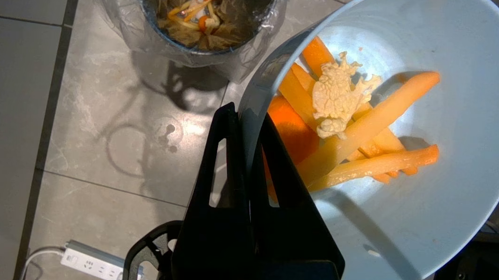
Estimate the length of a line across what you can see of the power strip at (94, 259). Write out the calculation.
Actual size ≈ 6.4 cm
Edges: (89, 274), (98, 250)
Apparent size = √((98 − 89)² + (274 − 250)²) = 26 px
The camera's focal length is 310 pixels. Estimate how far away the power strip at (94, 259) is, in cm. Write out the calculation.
Distance = focal length × actual size ÷ apparent size = 310 × 6.4 ÷ 26 = 76.3 cm
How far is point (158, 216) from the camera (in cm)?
80.5
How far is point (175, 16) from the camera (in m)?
0.596
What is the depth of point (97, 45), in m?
0.672
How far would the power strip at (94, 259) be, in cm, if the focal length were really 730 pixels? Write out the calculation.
Distance = focal length × actual size ÷ apparent size = 730 × 6.4 ÷ 26 = 179.7 cm
